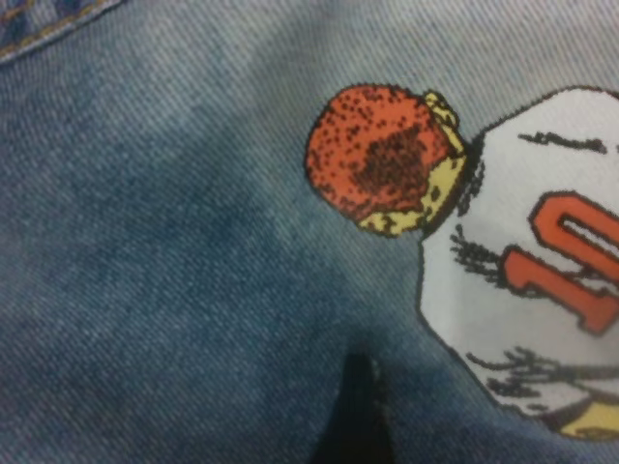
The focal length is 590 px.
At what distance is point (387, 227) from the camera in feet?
0.338

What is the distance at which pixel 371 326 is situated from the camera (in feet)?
0.346

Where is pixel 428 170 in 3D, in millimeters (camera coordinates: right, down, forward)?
(21, -12, 102)

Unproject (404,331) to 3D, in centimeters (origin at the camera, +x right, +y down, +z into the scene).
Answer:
(1.8, 1.7, 10.5)

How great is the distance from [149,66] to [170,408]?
5.9 centimetres

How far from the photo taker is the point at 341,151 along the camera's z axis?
0.102m

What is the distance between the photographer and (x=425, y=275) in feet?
0.343

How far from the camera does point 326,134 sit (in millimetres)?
102

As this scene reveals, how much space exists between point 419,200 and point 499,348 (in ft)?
0.098

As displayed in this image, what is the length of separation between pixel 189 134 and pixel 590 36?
7.1cm

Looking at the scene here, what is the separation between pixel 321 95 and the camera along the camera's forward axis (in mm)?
103

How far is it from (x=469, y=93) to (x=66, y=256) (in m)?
0.075

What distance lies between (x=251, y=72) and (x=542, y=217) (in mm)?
56

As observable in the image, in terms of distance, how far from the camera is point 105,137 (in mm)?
101

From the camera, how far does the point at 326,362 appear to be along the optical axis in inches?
4.15

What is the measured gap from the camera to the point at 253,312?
10.4cm

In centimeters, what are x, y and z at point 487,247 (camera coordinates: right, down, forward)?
(3.2, 0.2, 10.4)
